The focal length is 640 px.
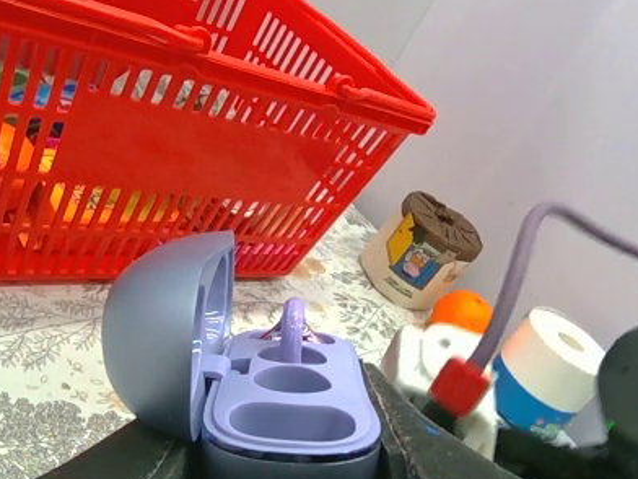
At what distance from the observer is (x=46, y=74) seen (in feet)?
1.32

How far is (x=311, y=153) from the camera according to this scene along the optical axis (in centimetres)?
57.3

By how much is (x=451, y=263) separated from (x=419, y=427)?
0.70m

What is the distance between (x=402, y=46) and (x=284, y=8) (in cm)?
30.7

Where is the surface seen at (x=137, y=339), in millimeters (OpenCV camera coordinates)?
(-25, 14, 86)

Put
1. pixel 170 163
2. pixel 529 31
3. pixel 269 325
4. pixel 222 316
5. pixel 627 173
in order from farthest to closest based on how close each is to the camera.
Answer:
1. pixel 529 31
2. pixel 627 173
3. pixel 269 325
4. pixel 170 163
5. pixel 222 316

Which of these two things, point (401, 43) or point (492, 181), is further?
point (401, 43)

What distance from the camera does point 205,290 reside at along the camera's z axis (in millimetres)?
99

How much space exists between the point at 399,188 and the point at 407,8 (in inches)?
10.29

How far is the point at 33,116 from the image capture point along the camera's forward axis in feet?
1.30

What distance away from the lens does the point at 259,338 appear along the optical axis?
0.430 ft

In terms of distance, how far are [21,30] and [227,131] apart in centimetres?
17.7

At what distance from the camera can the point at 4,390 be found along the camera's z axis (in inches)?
16.35

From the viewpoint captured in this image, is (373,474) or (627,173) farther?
(627,173)

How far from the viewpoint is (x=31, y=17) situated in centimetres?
34.7

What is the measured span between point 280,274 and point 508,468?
433 millimetres

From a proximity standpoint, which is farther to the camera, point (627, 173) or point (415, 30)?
point (415, 30)

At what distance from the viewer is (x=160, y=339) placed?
8.5 cm

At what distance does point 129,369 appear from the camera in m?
0.09

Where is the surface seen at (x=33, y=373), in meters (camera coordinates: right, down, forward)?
(-0.204, 0.095, 0.440)

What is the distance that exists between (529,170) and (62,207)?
634 millimetres

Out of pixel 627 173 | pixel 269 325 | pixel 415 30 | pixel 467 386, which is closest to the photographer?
pixel 467 386

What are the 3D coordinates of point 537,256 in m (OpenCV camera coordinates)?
(0.293, 0.024, 0.865)
